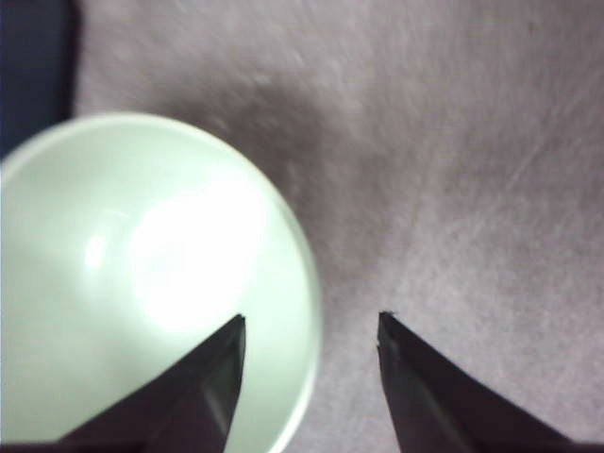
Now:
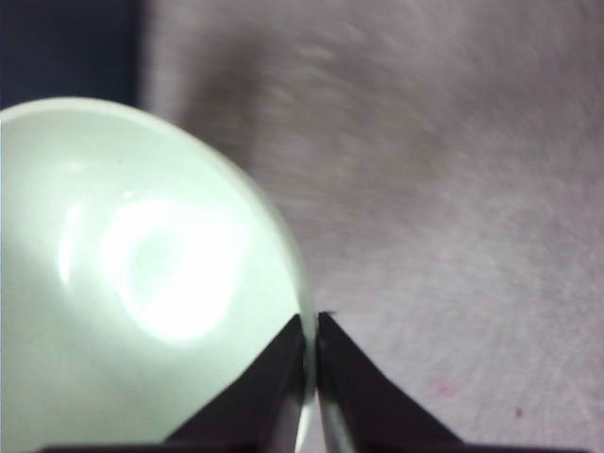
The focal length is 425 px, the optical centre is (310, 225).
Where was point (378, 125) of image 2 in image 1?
[323, 149]
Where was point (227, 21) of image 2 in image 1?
[157, 48]
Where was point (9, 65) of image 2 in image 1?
out of view
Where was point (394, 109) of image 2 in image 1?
[337, 131]
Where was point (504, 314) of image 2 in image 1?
[478, 354]
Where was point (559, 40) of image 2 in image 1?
[505, 49]
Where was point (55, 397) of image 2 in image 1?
out of view
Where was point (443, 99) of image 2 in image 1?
[389, 118]
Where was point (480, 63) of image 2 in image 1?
[425, 78]
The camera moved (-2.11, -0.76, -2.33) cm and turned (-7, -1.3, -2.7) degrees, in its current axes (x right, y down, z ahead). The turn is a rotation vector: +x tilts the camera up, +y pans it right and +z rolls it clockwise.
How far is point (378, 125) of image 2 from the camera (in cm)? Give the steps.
In image 1: (323, 149)
Lens distortion: small
Corrected for the turn = (323, 149) rotated by (7, 1.3, 2.7) degrees = (338, 95)
Parallax in x = 338 − 378 = -40 px
Pixels from centre = 338 − 310 = 28 px
Depth = (focal length × move right − pixels from centre × move ahead) / parallax = (425 × (-2.11) − 28 × (-2.33)) / (-40) = (-896.75 − (-65.24)) / (-40) = -831.51 / (-40) = 20.8 cm
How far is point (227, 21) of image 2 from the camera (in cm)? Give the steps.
In image 1: (157, 48)
Lens distortion: small
Corrected for the turn = (157, 48) rotated by (7, 1.3, 2.7) degrees = (169, -22)
Parallax in x = 169 − 227 = -58 px
Pixels from centre = 169 − 310 = -141 px
Depth = (focal length × move right − pixels from centre × move ahead) / parallax = (425 × (-2.11) − (-141) × (-2.33)) / (-58) = (-896.75 − 328.53) / (-58) = -1225.28 / (-58) = 21.1 cm
